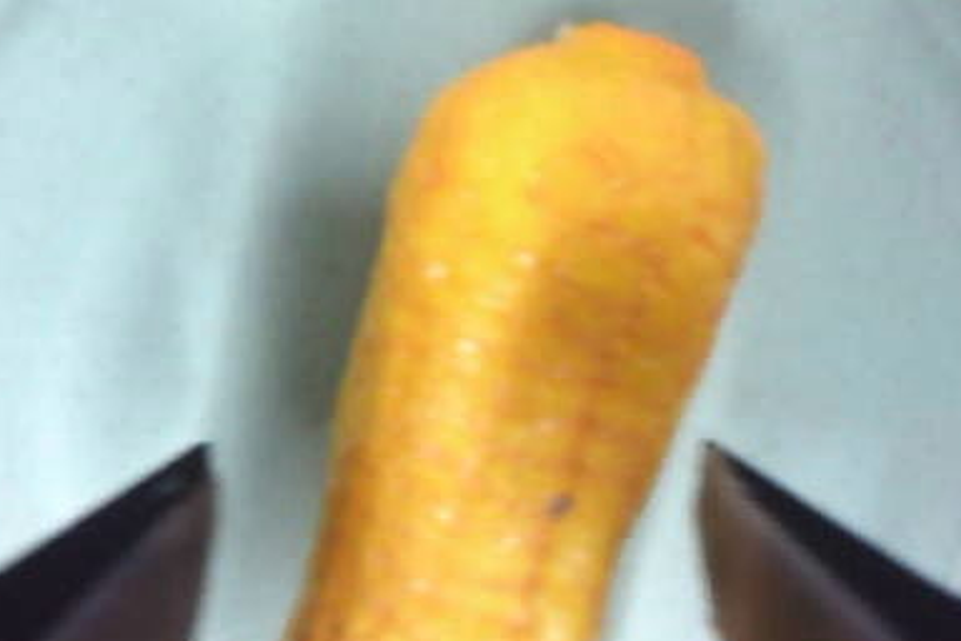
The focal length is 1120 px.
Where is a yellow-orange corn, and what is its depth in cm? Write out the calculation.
Position in the image: (576, 194)
Opposite edges: (339, 407), (632, 515)
Apparent size = √((632 − 339)² + (515 − 407)²) = 312 px
Actual size ≈ 3.3 cm
Depth = focal length × actual size / apparent size = 1120 × 3.3 / 312 = 11.8 cm
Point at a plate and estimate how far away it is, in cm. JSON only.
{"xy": [53, 43], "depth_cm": 14.5}
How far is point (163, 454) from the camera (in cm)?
15.1
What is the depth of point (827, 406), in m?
0.150
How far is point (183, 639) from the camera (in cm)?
11.6
